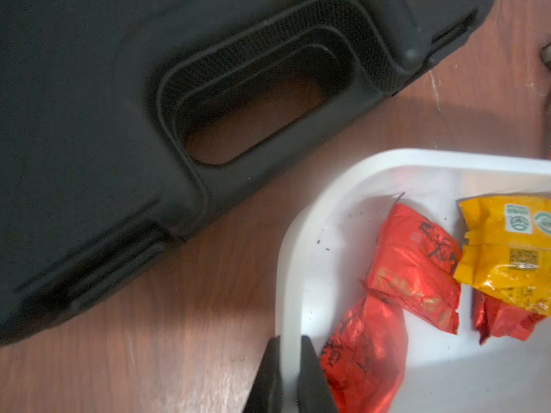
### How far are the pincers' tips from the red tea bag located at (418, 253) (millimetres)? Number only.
91

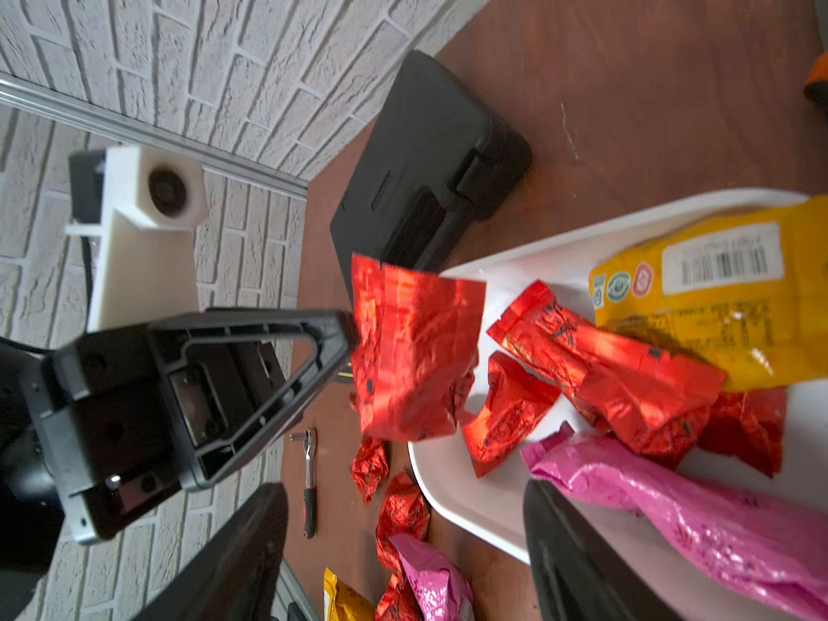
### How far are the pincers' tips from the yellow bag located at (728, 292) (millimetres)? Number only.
128

